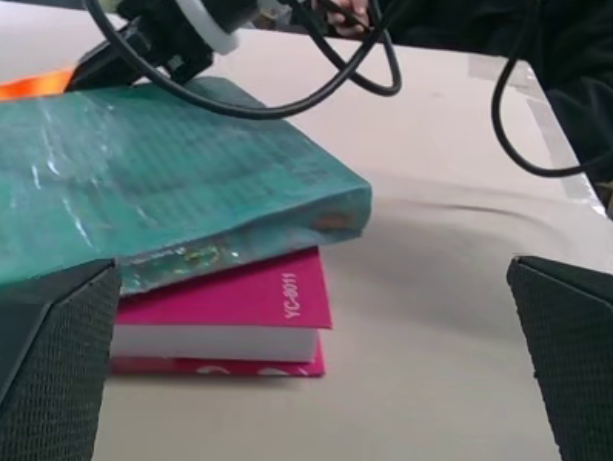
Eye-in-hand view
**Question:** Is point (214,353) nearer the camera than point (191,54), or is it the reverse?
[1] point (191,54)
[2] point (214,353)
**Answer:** 2

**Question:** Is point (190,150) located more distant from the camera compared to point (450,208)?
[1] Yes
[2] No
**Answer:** 2

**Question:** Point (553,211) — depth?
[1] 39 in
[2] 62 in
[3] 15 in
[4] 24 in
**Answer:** 3

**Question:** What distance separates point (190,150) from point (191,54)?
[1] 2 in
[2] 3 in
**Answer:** 2

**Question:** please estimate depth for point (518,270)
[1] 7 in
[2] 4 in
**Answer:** 2

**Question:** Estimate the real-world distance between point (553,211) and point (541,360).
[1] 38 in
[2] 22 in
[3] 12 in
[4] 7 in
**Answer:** 3

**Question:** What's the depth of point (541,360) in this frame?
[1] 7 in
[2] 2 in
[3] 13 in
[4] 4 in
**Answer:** 4

